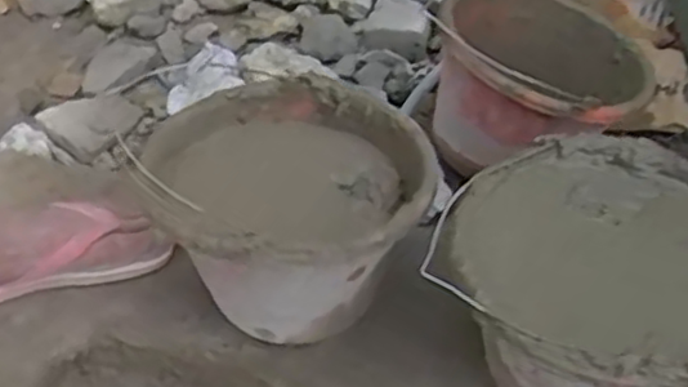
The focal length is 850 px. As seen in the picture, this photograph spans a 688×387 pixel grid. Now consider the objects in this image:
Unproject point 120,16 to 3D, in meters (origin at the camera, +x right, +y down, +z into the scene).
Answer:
(-0.315, -0.250, 1.184)

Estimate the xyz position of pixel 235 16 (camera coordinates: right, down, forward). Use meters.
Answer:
(-0.155, -0.251, 1.197)

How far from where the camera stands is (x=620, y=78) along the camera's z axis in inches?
40.20

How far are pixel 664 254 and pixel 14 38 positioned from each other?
3.093ft

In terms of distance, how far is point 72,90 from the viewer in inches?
43.92

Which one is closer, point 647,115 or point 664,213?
point 664,213

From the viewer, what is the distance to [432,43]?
45.28 inches

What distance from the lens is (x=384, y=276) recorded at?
78.3 centimetres

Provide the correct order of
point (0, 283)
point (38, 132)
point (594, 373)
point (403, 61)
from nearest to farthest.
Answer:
point (594, 373) → point (0, 283) → point (38, 132) → point (403, 61)

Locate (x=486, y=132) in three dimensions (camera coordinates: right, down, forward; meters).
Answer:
(0.149, -0.064, 0.900)

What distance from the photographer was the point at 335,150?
30.92 inches

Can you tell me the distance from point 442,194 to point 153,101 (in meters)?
0.405

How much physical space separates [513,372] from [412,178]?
189 millimetres

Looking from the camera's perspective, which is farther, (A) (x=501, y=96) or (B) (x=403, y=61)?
(B) (x=403, y=61)

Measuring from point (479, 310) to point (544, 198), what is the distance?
0.141m

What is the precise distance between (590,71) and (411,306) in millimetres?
436

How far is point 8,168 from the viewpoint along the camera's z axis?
0.946 m

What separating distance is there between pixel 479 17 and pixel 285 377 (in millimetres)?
507

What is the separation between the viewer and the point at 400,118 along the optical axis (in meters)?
0.757

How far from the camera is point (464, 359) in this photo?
747 mm

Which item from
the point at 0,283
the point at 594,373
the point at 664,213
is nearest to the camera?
the point at 594,373

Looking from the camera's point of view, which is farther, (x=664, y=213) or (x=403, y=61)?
(x=403, y=61)

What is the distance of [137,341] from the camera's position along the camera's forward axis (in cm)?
79.1
